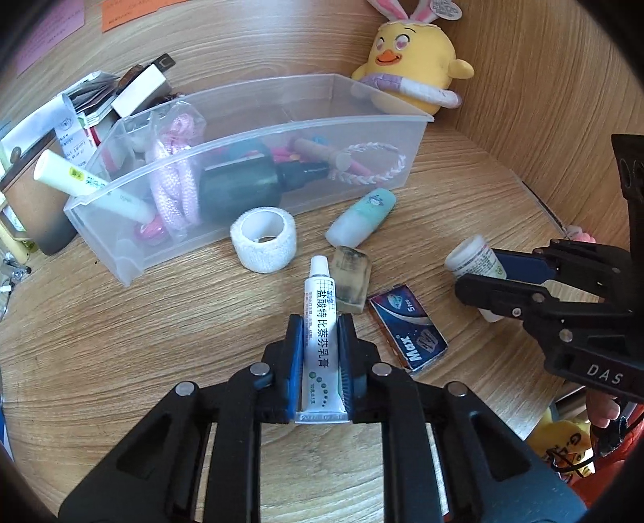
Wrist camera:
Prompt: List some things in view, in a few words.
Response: Clear bin, white tape roll, tube, small blue box, plush toy

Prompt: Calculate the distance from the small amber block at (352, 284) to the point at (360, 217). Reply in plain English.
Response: Estimated: 53 millimeters.

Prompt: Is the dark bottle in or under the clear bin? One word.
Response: In

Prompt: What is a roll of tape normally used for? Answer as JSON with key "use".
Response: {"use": "wrapping or sticking things"}

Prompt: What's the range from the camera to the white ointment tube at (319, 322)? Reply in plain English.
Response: Its depth is about 112 millimeters.

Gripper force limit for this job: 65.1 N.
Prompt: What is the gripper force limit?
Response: The gripper force limit is 65.1 N.

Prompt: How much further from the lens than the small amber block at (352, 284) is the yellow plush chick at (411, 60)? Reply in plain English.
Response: About 100 millimeters.

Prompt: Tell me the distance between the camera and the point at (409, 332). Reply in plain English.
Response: The camera is 124 millimeters from the point at (409, 332).

